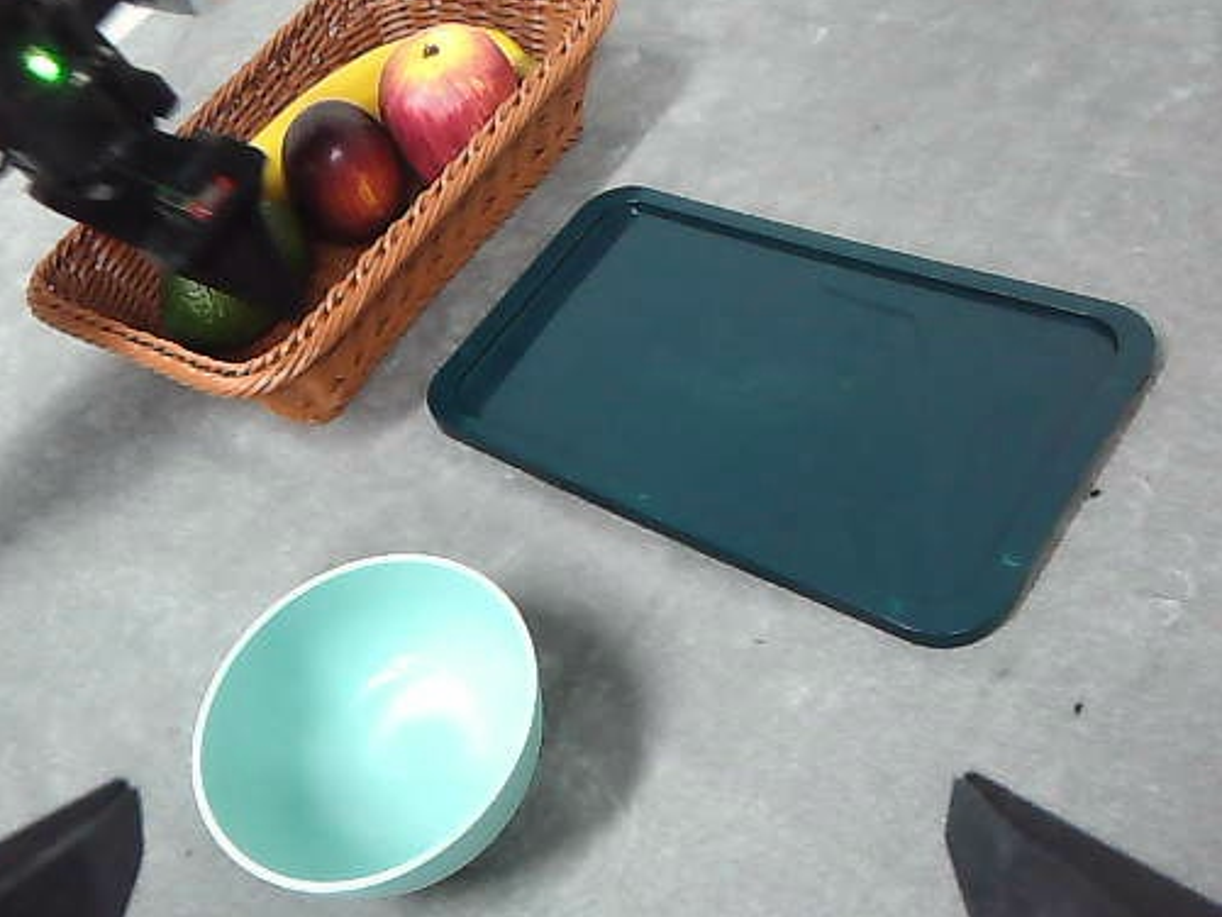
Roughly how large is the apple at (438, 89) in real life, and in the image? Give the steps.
Actual span ≈ 6.4 cm
Edge pixels: (394, 135), (488, 40)
Span in pixels = √((488 - 394)² + (135 - 40)²) = 134 px
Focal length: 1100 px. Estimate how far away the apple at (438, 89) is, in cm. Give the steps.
Depth = focal length × actual span / span in pixels = 1100 × 6.4 / 134 = 52.5 cm
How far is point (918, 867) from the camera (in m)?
0.339
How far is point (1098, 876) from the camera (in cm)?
9.5
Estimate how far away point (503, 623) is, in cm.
36.8
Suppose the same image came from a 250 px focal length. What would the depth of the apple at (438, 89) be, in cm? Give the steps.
Depth = focal length × actual span / span in pixels = 250 × 6.4 / 134 = 11.9 cm
